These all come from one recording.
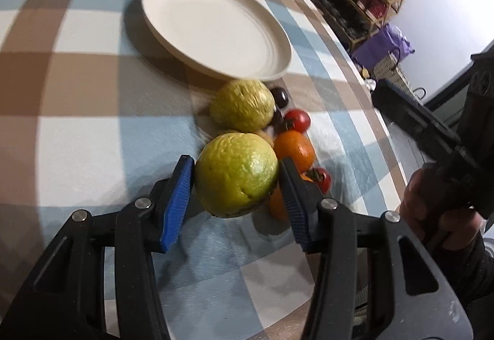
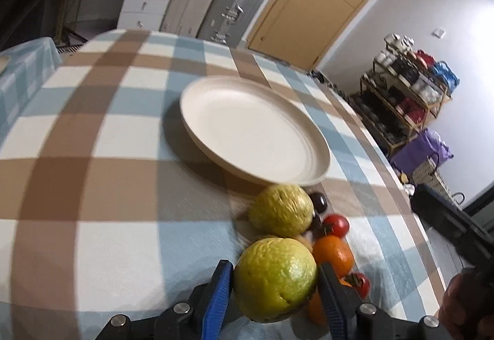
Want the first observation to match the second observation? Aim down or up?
Up
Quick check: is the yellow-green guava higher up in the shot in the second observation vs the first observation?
No
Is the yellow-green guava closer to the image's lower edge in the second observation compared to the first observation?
Yes
